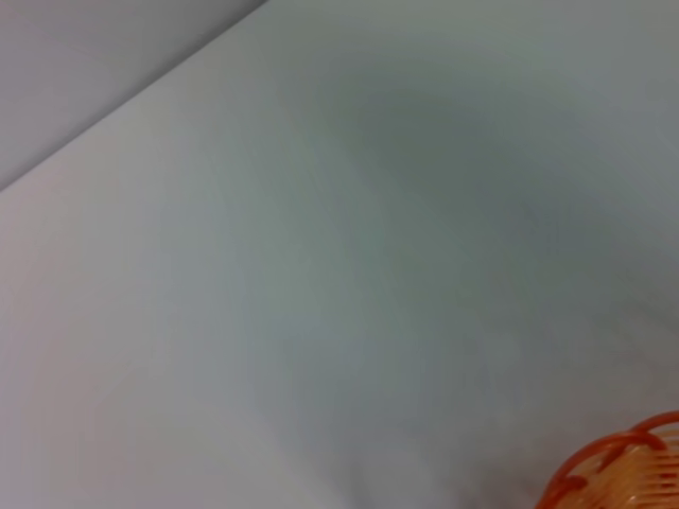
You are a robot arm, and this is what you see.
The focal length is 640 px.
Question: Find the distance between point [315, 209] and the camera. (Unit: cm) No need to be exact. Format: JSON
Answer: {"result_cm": 27}

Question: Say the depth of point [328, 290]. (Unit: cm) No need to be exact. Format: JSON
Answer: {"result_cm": 25}

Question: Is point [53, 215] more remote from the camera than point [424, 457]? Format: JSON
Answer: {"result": true}

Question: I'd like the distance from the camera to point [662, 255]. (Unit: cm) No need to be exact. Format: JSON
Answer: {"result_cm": 25}

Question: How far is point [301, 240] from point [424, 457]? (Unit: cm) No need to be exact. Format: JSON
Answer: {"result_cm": 9}

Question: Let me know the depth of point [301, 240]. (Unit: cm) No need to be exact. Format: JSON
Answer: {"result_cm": 26}

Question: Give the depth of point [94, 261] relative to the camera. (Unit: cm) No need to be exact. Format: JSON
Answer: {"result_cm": 26}

